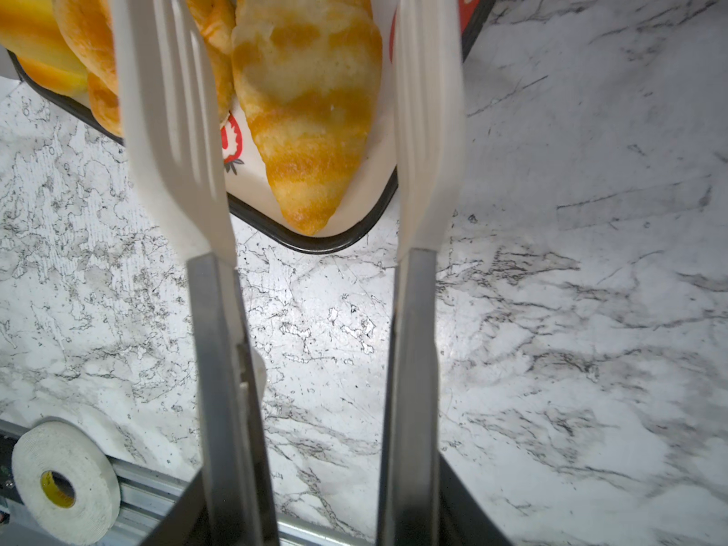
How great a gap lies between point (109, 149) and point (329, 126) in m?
0.17

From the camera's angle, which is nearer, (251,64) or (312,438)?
(251,64)

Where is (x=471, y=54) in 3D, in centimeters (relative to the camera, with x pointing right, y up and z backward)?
(5.0, 9.8, -15.0)

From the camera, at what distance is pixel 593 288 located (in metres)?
0.17

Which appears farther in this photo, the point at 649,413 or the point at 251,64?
the point at 649,413

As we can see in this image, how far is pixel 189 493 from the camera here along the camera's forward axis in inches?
2.45

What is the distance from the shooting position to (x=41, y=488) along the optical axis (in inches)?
10.71

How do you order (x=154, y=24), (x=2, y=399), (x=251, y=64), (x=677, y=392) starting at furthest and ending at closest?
1. (x=2, y=399)
2. (x=677, y=392)
3. (x=251, y=64)
4. (x=154, y=24)

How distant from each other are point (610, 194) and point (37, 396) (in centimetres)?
47.1

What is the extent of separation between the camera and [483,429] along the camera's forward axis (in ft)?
0.65

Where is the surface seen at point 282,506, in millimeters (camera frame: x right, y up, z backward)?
(-67, -174, -244)

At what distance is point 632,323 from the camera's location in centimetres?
17.1

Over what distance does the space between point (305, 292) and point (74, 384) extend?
24.7cm

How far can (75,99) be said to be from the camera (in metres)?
0.17

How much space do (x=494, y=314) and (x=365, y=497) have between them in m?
0.16

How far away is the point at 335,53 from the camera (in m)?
0.12

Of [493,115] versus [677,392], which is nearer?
[493,115]

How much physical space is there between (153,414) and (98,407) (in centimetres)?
6.2

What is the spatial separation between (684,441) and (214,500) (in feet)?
0.77

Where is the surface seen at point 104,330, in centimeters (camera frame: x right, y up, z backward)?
(-21.4, -4.4, -23.0)

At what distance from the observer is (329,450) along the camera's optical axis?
0.729 ft

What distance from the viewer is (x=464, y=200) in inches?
6.57

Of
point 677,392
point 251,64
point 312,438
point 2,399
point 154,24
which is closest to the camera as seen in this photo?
point 154,24
